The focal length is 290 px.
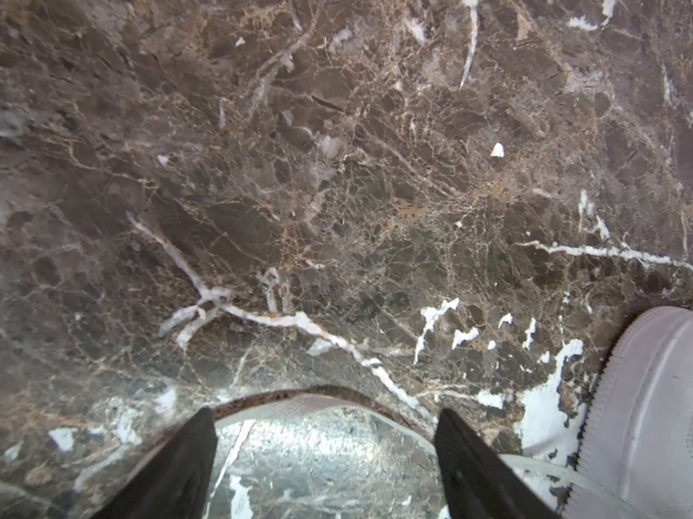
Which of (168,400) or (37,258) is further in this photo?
(168,400)

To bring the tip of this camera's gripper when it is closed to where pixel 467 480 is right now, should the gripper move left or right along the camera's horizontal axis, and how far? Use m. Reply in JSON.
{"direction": "right", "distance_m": 0.040}

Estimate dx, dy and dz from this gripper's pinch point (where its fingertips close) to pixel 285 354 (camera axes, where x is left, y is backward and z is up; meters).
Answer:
(0.023, -0.052, 0.006)

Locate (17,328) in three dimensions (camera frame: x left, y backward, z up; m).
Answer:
(0.130, -0.103, -0.025)

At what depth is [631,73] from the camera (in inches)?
9.25

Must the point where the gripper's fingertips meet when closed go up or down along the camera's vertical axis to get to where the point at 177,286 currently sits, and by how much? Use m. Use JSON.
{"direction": "up", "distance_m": 0.039}

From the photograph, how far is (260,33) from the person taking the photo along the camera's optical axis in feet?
0.435

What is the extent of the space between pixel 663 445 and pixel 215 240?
29.4 centimetres

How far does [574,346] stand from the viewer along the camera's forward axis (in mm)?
229

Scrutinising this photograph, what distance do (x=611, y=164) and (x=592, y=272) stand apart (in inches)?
3.01

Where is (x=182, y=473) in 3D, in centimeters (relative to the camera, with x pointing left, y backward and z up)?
(4.2, -7.0, -5.1)

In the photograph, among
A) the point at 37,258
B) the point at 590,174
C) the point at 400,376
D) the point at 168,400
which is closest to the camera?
the point at 37,258

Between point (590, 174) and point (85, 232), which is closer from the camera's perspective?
point (85, 232)

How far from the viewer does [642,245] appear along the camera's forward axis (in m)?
0.252

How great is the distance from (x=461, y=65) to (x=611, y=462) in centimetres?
26.9

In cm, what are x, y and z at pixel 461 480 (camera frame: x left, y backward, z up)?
(-3.0, -8.1, -5.5)

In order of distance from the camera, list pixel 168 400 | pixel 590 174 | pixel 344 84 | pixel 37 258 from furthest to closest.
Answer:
pixel 590 174 → pixel 344 84 → pixel 168 400 → pixel 37 258

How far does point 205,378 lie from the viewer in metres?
0.132

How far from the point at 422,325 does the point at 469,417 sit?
0.070 metres

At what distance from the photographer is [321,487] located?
0.519 feet

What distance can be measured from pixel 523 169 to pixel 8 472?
0.299 metres

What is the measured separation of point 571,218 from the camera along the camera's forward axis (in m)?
0.220

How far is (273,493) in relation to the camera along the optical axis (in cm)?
14.8

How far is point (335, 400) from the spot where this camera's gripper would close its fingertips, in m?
0.068

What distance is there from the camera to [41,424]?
4.26 inches

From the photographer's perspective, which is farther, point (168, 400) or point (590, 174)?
point (590, 174)

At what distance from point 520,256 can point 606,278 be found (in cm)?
8.9
